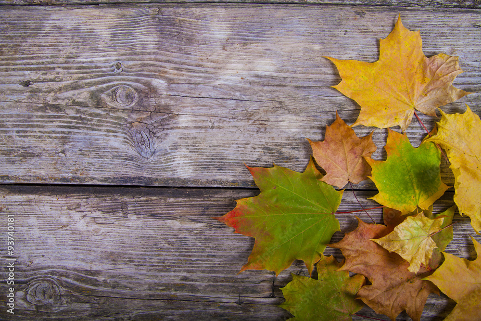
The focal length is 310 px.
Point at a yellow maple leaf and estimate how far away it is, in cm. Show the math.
Position in the image: (399, 80)
Edges: (334, 87), (461, 71)
Apparent size = sqrt((461 - 334)**2 + (87 - 71)**2) = 128 px
Physical size ~ 11.9 cm
Distance = focal length * physical size / apparent size = 310 * 11.9 / 128 = 28.8 cm
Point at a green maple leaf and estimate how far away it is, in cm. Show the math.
Position in the image: (286, 217)
Edges: (241, 269), (325, 183)
Apparent size = sqrt((325 - 241)**2 + (269 - 183)**2) = 120 px
Physical size ~ 11.4 cm
Distance = focal length * physical size / apparent size = 310 * 11.4 / 120 = 29.4 cm
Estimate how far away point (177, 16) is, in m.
0.311
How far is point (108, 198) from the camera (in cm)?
31.6
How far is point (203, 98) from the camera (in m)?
0.311
